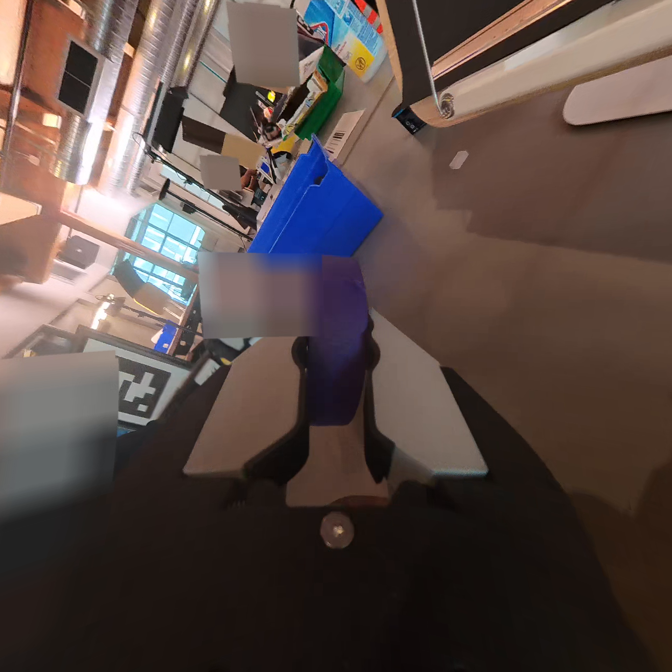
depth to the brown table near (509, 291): 0.188 metres
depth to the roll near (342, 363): 0.117 metres
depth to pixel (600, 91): 0.185 metres
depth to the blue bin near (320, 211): 0.346 metres
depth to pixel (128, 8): 3.064 metres
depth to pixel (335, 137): 0.770 metres
